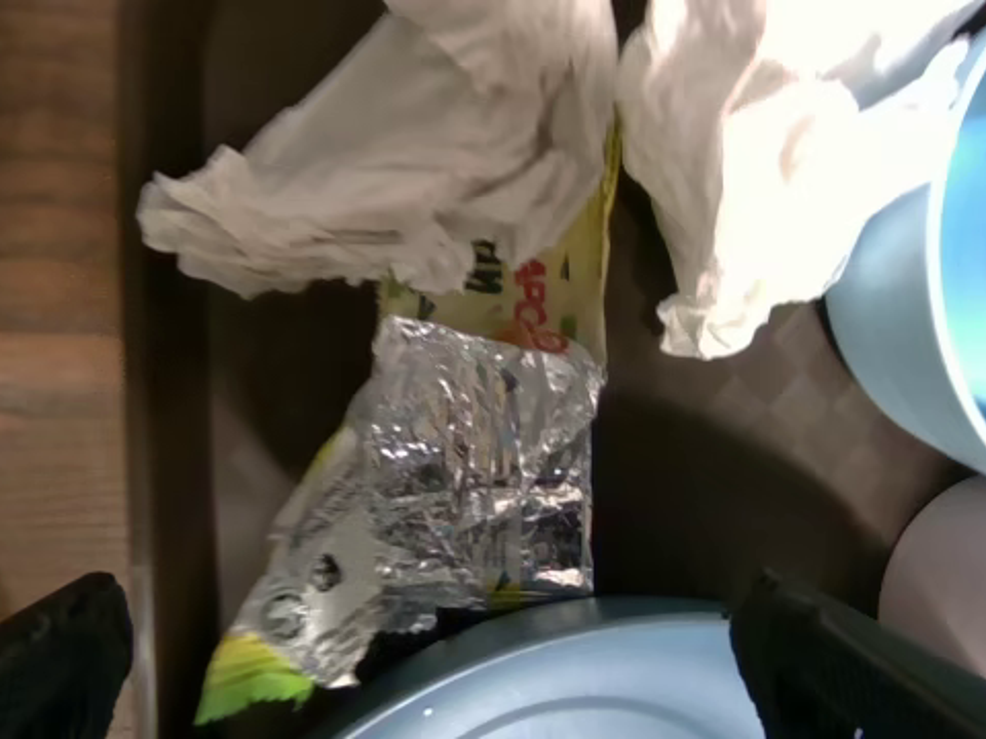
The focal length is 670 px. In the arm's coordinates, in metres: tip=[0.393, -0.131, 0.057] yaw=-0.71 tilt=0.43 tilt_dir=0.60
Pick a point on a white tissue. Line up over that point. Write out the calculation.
White tissue: pixel (779, 144)
Where the gripper would land: (394, 518)
Offset right in the image ≈ 0.066 m
Offset up in the image ≈ 0.072 m
Image right, in the arm's axes = (cos(yaw), sin(yaw)) = (cos(-0.71), sin(-0.71)) = (0.758, -0.652)
Image up, in the arm's axes = (-sin(yaw), cos(yaw)) = (0.652, 0.758)
Move = offset right * image right + offset up * image up = 0.066 * (0.758, -0.652) + 0.072 * (0.652, 0.758) = (0.097, 0.012) m
Target = tip + move = (0.393, -0.131) + (0.097, 0.012) = (0.490, -0.119) m
Distance to move = sqrt(0.097^2 + 0.012^2) = 0.098 m
Lined up already (within 0.02 m)? 0.098 >= 0.02, so no
